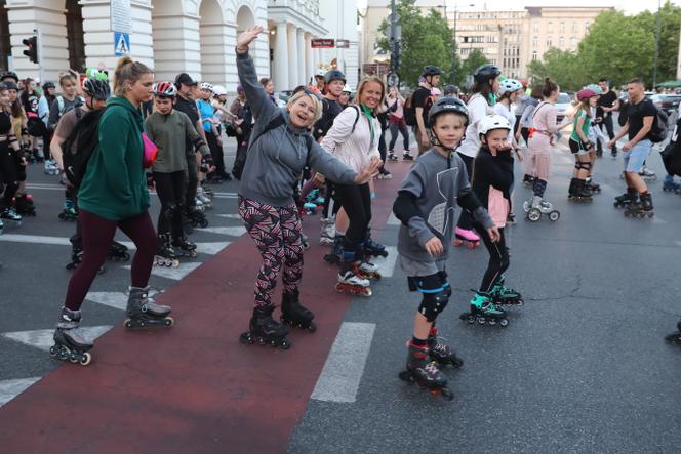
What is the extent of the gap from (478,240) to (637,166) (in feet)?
11.7

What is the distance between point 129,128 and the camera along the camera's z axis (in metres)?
4.10

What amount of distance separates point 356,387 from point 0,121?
6.19 meters

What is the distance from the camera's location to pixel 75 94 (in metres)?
9.64

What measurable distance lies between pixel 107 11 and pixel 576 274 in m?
19.0

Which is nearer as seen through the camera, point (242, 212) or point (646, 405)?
point (646, 405)

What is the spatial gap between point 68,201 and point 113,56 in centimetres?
1405

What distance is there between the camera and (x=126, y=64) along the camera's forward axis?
167 inches

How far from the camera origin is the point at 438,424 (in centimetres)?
344

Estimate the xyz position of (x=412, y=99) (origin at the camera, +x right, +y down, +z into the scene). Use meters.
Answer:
(1.40, -2.47, 12.27)

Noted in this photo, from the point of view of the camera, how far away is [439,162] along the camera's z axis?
12.5 ft

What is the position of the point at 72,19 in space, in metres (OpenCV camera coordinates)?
(-11.39, -8.80, 26.89)

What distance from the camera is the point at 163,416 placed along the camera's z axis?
138 inches

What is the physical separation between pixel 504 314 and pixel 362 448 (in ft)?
7.06

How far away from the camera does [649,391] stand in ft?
12.6

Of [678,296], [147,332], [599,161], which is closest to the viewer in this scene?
[147,332]

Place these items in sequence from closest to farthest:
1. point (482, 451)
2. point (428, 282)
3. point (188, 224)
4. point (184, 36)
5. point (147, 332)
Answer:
point (482, 451), point (428, 282), point (147, 332), point (188, 224), point (184, 36)

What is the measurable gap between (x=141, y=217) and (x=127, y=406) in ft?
4.51

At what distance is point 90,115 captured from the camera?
4340 millimetres

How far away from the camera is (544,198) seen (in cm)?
1109

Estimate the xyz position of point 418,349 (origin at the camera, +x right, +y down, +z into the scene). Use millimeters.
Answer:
(479, 752, 3867)

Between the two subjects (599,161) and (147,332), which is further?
(599,161)

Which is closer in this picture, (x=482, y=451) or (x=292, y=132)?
(x=482, y=451)
